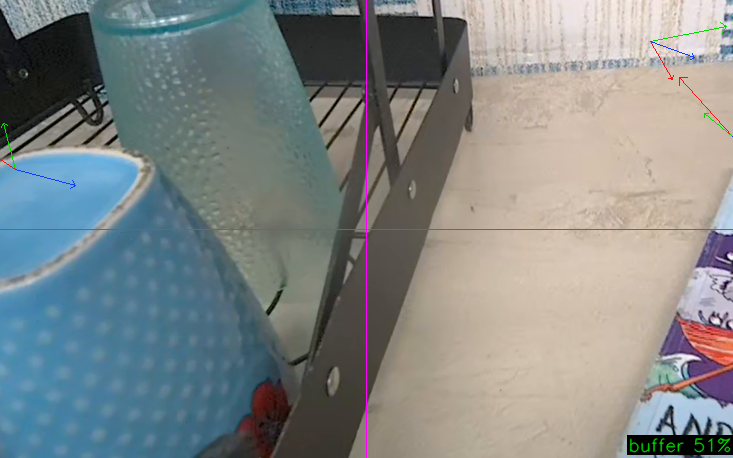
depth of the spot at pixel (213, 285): 18.6 centimeters
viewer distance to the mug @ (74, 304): 16.2 centimeters
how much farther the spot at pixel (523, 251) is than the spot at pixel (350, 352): 8.6 centimeters
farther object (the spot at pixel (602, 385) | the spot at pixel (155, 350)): the spot at pixel (602, 385)
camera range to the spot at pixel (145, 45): 22.9 centimeters
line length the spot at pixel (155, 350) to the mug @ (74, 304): 2.1 centimeters
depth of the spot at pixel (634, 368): 24.3 centimeters
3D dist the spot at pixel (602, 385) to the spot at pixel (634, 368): 1.6 centimeters
